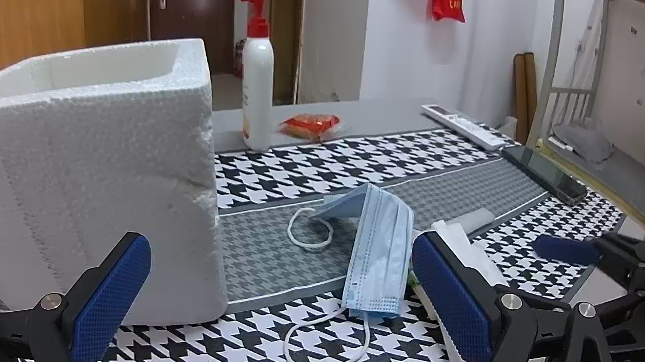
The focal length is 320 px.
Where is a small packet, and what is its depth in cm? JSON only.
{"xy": [307, 126], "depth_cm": 45.8}
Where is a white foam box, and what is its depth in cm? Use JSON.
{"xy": [62, 153], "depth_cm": 11.4}
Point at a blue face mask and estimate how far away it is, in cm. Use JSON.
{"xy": [381, 251], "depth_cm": 20.8}
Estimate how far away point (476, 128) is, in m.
0.487
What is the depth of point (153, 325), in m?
0.178
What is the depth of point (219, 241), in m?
0.162
